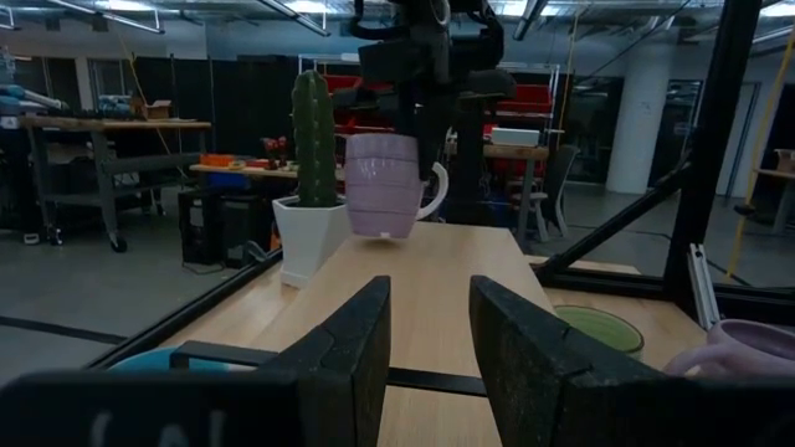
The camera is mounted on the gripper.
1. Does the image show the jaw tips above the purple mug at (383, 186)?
No.
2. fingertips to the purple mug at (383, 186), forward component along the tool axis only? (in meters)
Close to 0.298 m.
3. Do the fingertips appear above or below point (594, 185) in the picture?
The fingertips appear below point (594, 185) in the picture.
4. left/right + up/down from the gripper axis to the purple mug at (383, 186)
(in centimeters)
It's 2.9 cm to the left and 4.4 cm down in the gripper's frame.
